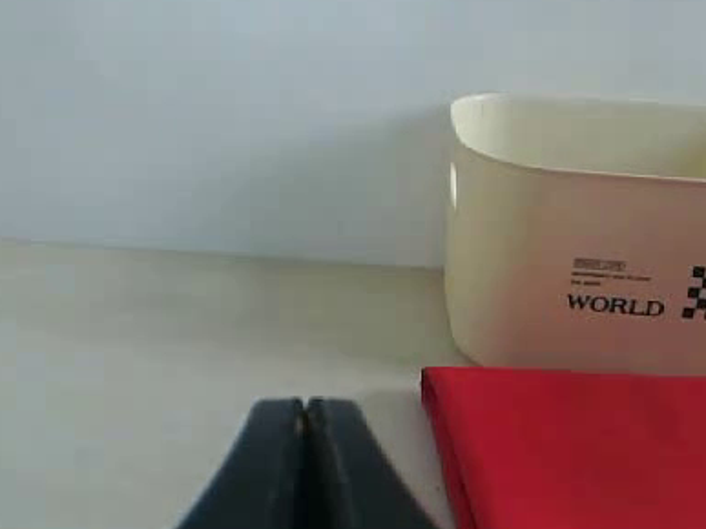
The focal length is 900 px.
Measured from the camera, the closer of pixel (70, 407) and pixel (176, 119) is pixel (70, 407).
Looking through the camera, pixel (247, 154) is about 0.657 m away.
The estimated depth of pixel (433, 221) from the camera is 0.678 m.
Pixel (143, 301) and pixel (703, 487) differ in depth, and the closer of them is pixel (703, 487).
